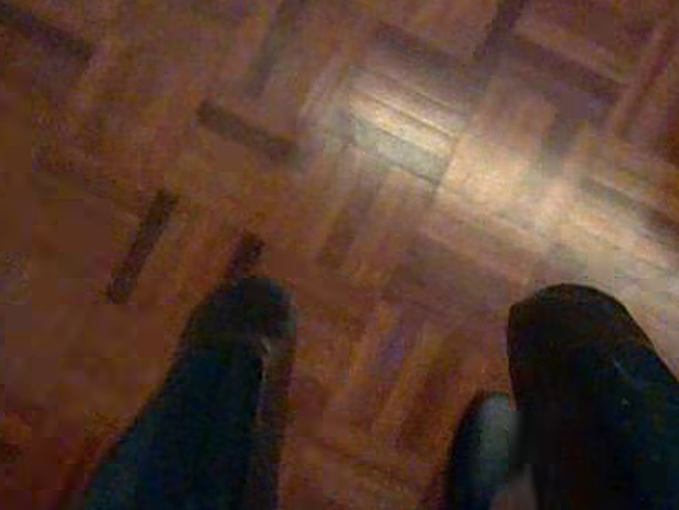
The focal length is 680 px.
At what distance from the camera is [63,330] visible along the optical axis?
2.155 feet

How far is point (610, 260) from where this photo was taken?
2.123 ft

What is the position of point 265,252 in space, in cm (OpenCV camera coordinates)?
(-7.1, -0.2, 65.6)

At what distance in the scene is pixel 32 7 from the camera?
682 mm

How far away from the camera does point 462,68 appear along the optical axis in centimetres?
66.4

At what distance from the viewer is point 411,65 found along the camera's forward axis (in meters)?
0.664

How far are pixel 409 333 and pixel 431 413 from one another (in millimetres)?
80

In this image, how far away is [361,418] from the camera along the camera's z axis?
2.117 ft

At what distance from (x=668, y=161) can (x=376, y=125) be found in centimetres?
29.0

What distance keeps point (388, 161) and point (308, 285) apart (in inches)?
5.69

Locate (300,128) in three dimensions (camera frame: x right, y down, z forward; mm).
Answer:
(-37, -125, 665)

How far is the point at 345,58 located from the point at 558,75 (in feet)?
0.698

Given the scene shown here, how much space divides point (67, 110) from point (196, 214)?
16.6 cm

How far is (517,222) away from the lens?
651 millimetres

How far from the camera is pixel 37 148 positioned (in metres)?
0.672

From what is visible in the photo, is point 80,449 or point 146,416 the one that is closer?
point 146,416

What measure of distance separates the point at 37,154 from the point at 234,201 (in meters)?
0.203

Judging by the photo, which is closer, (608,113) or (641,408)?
(641,408)

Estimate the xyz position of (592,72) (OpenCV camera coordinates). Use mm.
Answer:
(252, -182, 659)

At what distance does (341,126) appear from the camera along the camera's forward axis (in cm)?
65.8

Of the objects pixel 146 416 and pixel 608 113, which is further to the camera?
pixel 608 113
